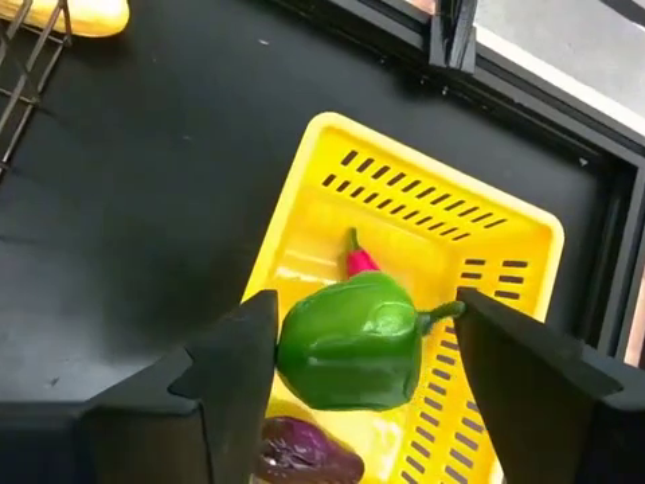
**Question:** Pick the nearer of the spot at (570, 178) and the spot at (135, 199). Tell me briefly.
**Answer:** The spot at (135, 199) sits closer.

**Question:** Give an estimate of the distance between the spot at (570, 178) and the spot at (135, 199). Tell me briefly.
**Answer:** Straight line: 23.5 cm.

**Question:** How far from the spot at (10, 102) is the spot at (372, 245)? Tell me briefly.
**Answer:** My estimate is 16.2 cm.

**Question:** Which has the larger distance to the camera, the spot at (372, 245) or the spot at (245, 321)? Tell me briefly.
**Answer:** The spot at (372, 245).

